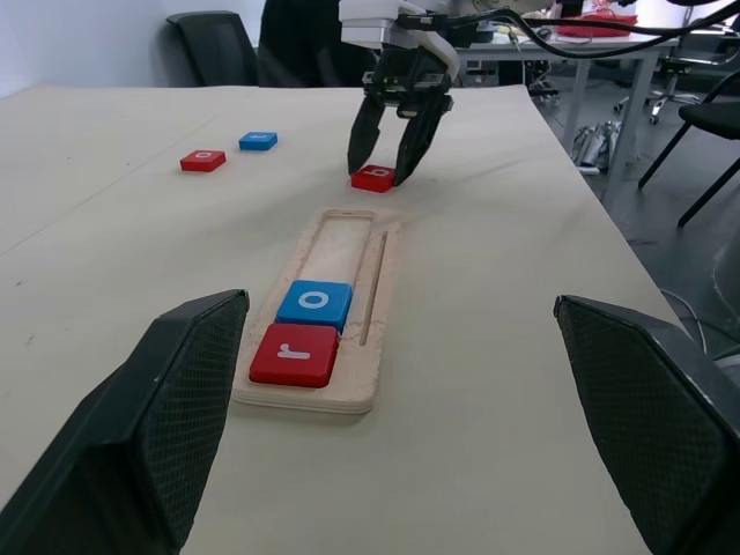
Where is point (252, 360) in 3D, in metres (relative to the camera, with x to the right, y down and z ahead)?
(-0.051, 0.034, 0.195)

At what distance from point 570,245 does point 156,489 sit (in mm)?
271

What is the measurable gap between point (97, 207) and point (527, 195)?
1.062 feet

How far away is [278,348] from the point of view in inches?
7.32

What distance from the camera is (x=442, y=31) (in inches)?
12.27

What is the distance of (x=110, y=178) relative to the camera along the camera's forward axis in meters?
0.395

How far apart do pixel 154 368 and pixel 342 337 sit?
14.1cm

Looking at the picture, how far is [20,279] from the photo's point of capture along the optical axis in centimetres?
25.7

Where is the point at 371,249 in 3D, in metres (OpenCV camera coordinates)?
(0.000, -0.019, 0.276)

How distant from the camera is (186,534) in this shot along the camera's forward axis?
71 millimetres

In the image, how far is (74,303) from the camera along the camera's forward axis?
0.235m

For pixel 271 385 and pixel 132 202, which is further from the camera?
pixel 132 202

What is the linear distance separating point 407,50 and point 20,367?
29.2cm

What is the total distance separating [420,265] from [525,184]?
0.150 metres

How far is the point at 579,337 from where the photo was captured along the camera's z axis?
0.094m

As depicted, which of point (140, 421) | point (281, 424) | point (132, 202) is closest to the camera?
point (140, 421)

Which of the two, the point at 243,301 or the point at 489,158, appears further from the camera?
the point at 489,158

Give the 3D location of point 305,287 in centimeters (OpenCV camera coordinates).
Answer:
(-3.2, 0.3, 22.3)

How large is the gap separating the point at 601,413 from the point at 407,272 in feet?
0.585

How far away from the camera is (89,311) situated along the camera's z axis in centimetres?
22.8

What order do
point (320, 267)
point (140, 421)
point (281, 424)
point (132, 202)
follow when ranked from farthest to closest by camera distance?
point (132, 202) → point (320, 267) → point (281, 424) → point (140, 421)

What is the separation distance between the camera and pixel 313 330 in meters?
0.196
